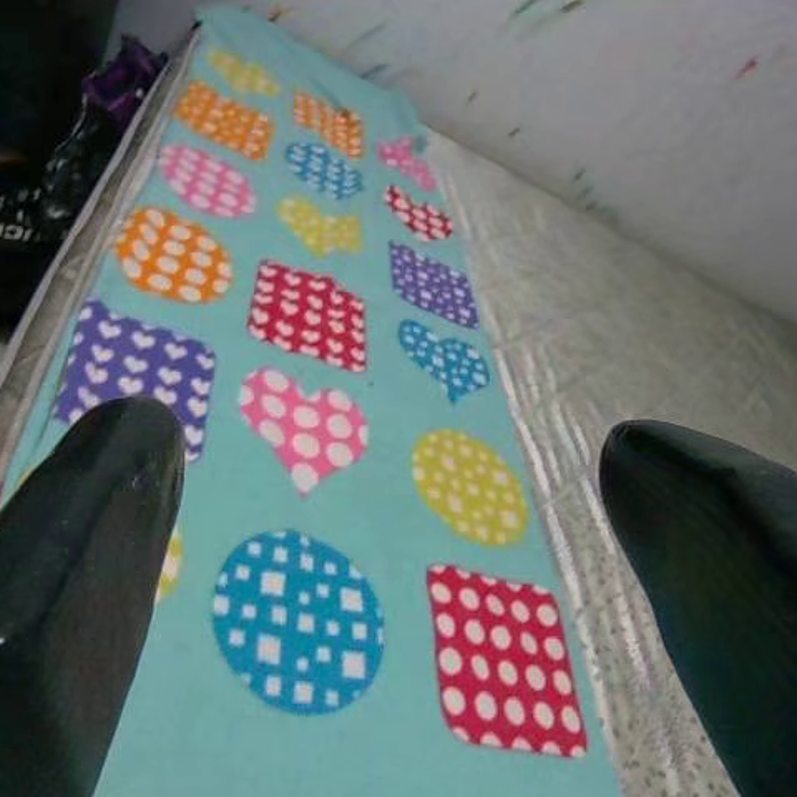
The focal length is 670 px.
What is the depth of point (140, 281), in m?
0.609
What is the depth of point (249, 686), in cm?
41.7
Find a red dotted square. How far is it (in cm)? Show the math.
Position in the image: (507, 688)
Opposite edges: (497, 580), (516, 750)
Size in the image = √((516 − 497)² + (750 − 580)²) = 171 px
Actual size ≈ 13.6 cm
Depth = focal length × actual size ÷ size in the image = 670 × 13.6 ÷ 171 = 53.3 cm
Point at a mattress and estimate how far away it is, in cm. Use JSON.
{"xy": [606, 332], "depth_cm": 109.2}
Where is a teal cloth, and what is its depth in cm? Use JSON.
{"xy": [198, 734], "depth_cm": 38.3}
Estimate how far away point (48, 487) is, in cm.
7.1
